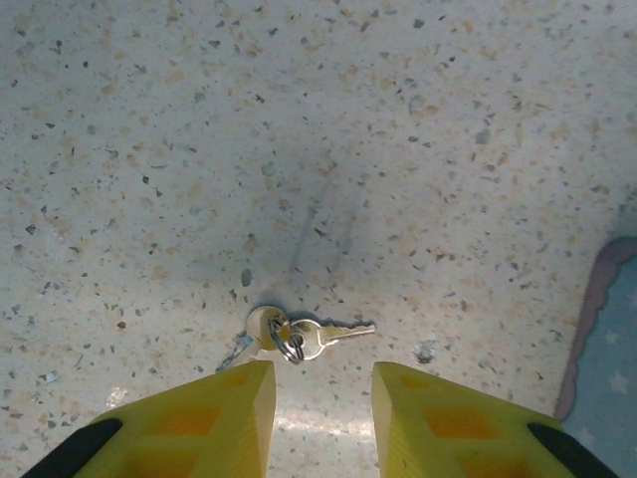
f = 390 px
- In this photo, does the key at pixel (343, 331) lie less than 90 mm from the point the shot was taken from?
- no
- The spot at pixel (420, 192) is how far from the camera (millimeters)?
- 121 mm
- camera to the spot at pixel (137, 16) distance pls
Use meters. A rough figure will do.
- 0.11 m
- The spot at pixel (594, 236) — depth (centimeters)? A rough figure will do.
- 13 cm
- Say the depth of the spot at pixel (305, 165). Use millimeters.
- 116 mm
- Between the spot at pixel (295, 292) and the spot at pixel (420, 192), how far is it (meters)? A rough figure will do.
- 0.05 m
